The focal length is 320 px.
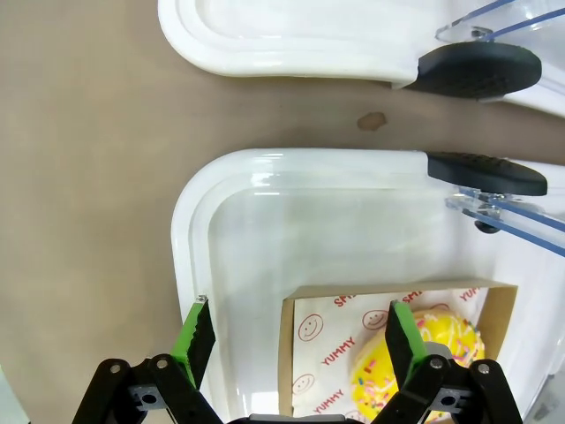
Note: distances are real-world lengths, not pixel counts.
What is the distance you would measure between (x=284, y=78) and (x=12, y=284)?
0.261m

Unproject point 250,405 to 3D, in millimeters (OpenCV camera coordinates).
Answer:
(-24, 133, 202)

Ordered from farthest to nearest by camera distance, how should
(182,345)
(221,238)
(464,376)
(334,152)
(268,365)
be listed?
1. (268,365)
2. (221,238)
3. (334,152)
4. (182,345)
5. (464,376)

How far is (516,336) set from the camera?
199 mm

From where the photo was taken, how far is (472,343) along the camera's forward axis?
161mm

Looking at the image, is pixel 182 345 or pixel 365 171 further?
pixel 365 171

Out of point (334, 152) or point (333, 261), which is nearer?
point (334, 152)

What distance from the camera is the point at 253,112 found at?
6.48 inches

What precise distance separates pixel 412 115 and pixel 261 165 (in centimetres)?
9.2

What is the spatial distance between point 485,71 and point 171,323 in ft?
0.731

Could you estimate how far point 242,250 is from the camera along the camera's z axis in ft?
0.562

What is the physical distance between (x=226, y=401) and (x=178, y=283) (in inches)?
3.64

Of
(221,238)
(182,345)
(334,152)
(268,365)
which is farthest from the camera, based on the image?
(268,365)

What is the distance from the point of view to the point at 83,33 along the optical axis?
14.9 cm

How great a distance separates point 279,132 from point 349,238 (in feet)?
0.226

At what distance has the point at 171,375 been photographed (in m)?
0.094

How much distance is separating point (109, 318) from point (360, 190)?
187 millimetres

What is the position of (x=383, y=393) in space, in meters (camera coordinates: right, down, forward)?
(0.059, 0.103, 0.164)

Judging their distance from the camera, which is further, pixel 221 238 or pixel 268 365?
pixel 268 365

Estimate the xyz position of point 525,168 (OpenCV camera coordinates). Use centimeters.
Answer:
(11.0, -2.3, 11.5)

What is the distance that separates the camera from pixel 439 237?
175mm

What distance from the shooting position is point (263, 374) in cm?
19.6

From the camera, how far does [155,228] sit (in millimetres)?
180
